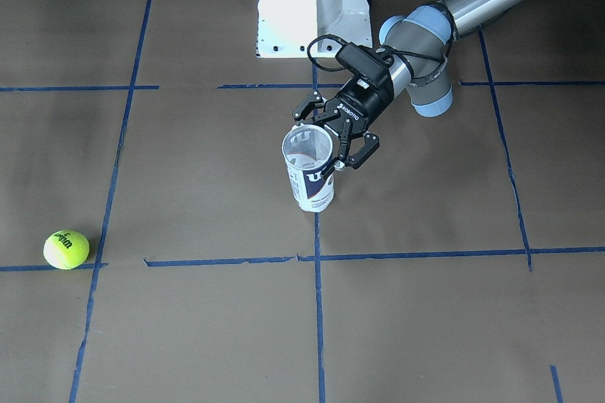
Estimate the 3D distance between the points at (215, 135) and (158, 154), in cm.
11.9
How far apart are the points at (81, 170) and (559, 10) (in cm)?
116.1
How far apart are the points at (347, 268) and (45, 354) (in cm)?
52.6
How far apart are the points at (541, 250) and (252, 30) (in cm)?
80.1
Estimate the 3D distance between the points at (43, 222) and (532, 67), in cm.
108.8
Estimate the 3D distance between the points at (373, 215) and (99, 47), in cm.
73.1
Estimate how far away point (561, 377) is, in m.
0.765
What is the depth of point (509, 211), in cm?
89.0
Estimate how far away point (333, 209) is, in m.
0.878
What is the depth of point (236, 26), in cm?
106.2
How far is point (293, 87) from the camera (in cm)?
99.5
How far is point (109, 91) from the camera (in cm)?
96.7
